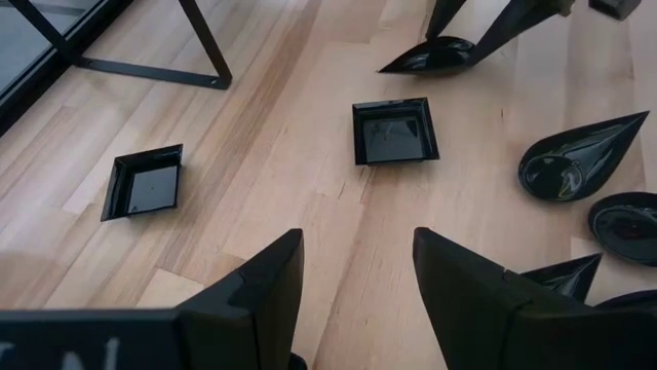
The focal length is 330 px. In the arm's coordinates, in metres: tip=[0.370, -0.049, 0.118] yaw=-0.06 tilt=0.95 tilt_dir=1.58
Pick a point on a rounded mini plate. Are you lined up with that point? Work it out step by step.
Rounded mini plate: at (623, 214)
Going straight down, the gripper lands at: (366, 326)
Offset right in the picture: about 0.170 m
Offset up in the picture: about 0.060 m
Picture right, in the arm's axes = (cos(yaw), sin(yaw)) = (cos(-0.06), sin(-0.06)) = (0.998, -0.060)
Picture up, in the arm's axes = (-sin(yaw), cos(yaw)) = (0.060, 0.998)
Move = offset right * picture right + offset up * picture up = 0.170 * (0.998, -0.060) + 0.060 * (0.060, 0.998) = (0.173, 0.050) m
Goal = tip + move = (0.370, -0.049) + (0.173, 0.050) = (0.543, 0.001) m
Distance to move = sqrt(0.173^2 + 0.050^2) = 0.180 m
Lined up (within 0.02 m)? 0.180 >= 0.02, so no
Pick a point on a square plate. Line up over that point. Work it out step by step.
Square plate: at (142, 189)
Going straight down, the gripper lands at: (366, 326)
Offset right in the picture: about -0.184 m
Offset up in the picture: about 0.111 m
Picture right, in the arm's axes = (cos(yaw), sin(yaw)) = (cos(-0.06), sin(-0.06)) = (0.998, -0.060)
Picture up, in the arm's axes = (-sin(yaw), cos(yaw)) = (0.060, 0.998)
Move = offset right * picture right + offset up * picture up = -0.184 * (0.998, -0.060) + 0.111 * (0.060, 0.998) = (-0.177, 0.122) m
Goal = tip + move = (0.370, -0.049) + (-0.177, 0.122) = (0.193, 0.073) m
Distance to move = sqrt((-0.177)^2 + 0.122^2) = 0.215 m
Lined up before moving (within 0.02 m)? 0.215 >= 0.02, so no
